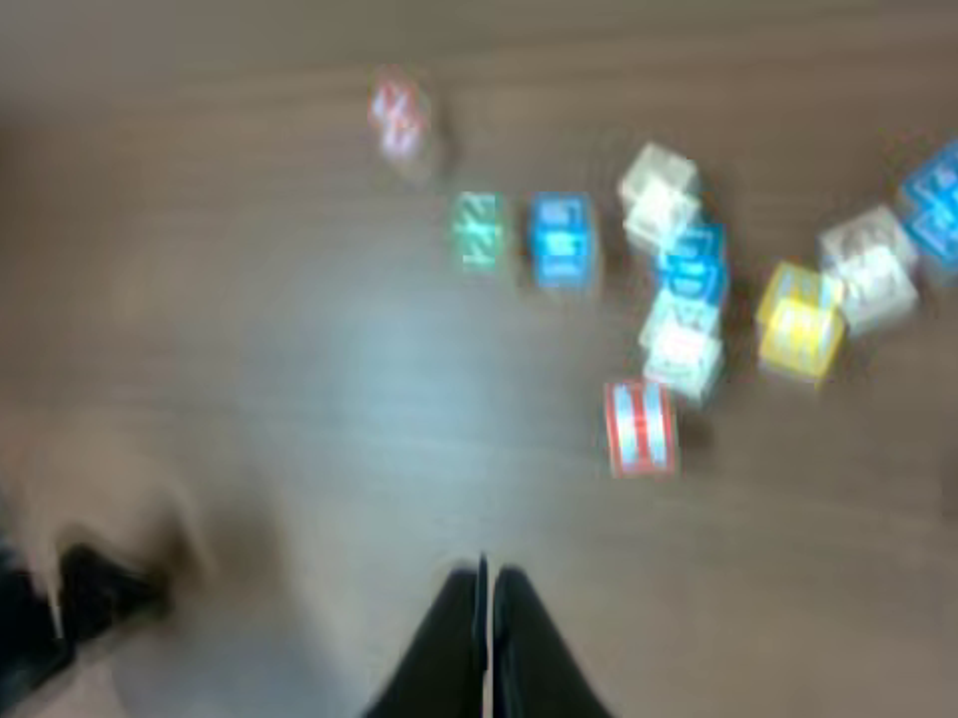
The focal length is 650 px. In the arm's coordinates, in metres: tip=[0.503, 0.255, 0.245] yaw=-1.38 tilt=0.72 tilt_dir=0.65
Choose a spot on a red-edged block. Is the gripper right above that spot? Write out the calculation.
Red-edged block: pixel (639, 401)
Going straight down, the gripper lands at: (671, 522)
Error right in the image ~ -0.009 m
Error up in the image ~ 0.058 m
Image right, in the arm's axes = (cos(yaw), sin(yaw)) = (cos(-1.38), sin(-1.38)) = (0.190, -0.982)
Image up, in the arm's axes = (-sin(yaw), cos(yaw)) = (0.982, 0.190)
Move = error right * image right + error up * image up = -0.009 * (0.190, -0.982) + 0.058 * (0.982, 0.190) = (0.055, 0.020) m
New position = tip + move = (0.503, 0.255) + (0.055, 0.020) = (0.558, 0.275) m
Distance to move = sqrt(0.055**2 + 0.020**2) = 0.059 m
Lined up (within 0.02 m)? 0.059 >= 0.02, so no
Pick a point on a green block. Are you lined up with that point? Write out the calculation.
Green block: pixel (479, 216)
Going straight down, the gripper lands at: (671, 522)
Error right in the image ~ -0.093 m
Error up in the image ~ 0.166 m
Image right, in the arm's axes = (cos(yaw), sin(yaw)) = (cos(-1.38), sin(-1.38)) = (0.190, -0.982)
Image up, in the arm's axes = (-sin(yaw), cos(yaw)) = (0.982, 0.190)
Move = error right * image right + error up * image up = -0.093 * (0.190, -0.982) + 0.166 * (0.982, 0.190) = (0.145, 0.123) m
New position = tip + move = (0.503, 0.255) + (0.145, 0.123) = (0.648, 0.378) m
Distance to move = sqrt(0.145**2 + 0.123**2) = 0.190 m
Lined up (within 0.02 m)? 0.190 >= 0.02, so no
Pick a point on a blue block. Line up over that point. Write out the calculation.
Blue block: pixel (563, 242)
Going straight down, the gripper lands at: (671, 522)
Error right in the image ~ -0.046 m
Error up in the image ~ 0.143 m
Image right, in the arm's axes = (cos(yaw), sin(yaw)) = (cos(-1.38), sin(-1.38)) = (0.190, -0.982)
Image up, in the arm's axes = (-sin(yaw), cos(yaw)) = (0.982, 0.190)
Move = error right * image right + error up * image up = -0.046 * (0.190, -0.982) + 0.143 * (0.982, 0.190) = (0.132, 0.072) m
New position = tip + move = (0.503, 0.255) + (0.132, 0.072) = (0.635, 0.327) m
Distance to move = sqrt(0.132**2 + 0.072**2) = 0.150 m
Lined up before moving (within 0.02 m)? 0.150 >= 0.02, so no
